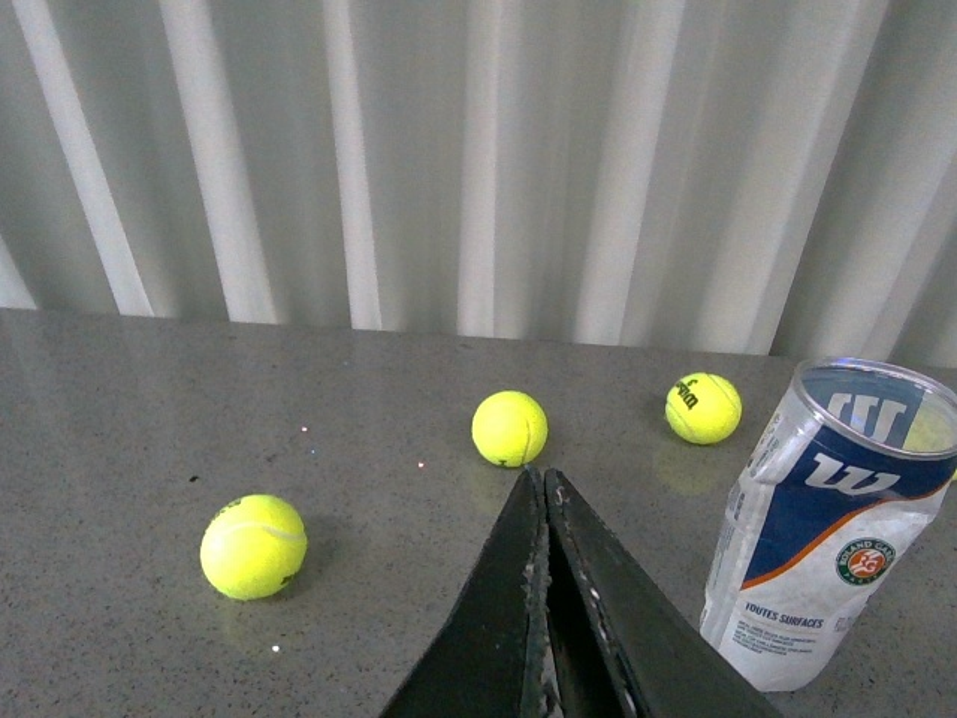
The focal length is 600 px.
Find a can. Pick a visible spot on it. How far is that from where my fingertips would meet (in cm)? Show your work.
Where the fingertips would meet: pixel (529, 493), depth ~ 10.2 cm
Can: pixel (845, 477), depth ~ 27.2 cm
Ahead = object depth - fingertip depth = 27.2 - 10.2 = 17.0 cm
Right of the fingertips ~ 16.0 cm
Down from the fingertips ~ 2.9 cm
Straight-line distance = sqrt(ahead**2 + right**2 + down**2) = sqrt(17.0**2 + 16.0**2 + 2.9**2) = 23.5 cm
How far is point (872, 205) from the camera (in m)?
0.65
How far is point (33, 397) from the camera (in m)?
0.60
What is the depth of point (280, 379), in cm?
65.1
